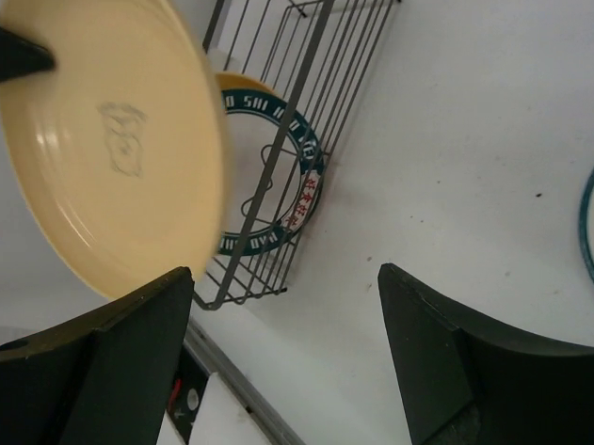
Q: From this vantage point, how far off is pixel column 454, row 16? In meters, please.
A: 0.348 meters.
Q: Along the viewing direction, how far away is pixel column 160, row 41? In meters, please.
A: Maybe 0.194 meters.
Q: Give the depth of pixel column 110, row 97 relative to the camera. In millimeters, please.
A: Around 226 millimeters.
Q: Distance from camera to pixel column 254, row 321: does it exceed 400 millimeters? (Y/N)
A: Y
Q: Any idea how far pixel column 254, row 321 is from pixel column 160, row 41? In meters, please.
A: 0.367 meters
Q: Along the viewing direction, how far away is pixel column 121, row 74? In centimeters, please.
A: It's roughly 21.6 centimeters from the lens.
